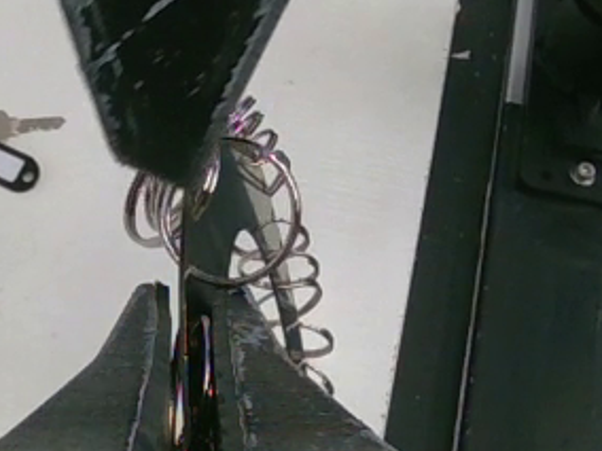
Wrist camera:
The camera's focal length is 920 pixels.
Question: Distance of the spot at (463, 87) from the lens?
Answer: Close to 57.4 cm.

Question: The spot at (386, 267) — depth?
Answer: That's 50.6 cm.

Question: Estimate the distance between the camera and the spot at (202, 418).
Answer: 10.8 cm.

Question: Find the depth of the spot at (60, 176).
Answer: 51.3 cm.

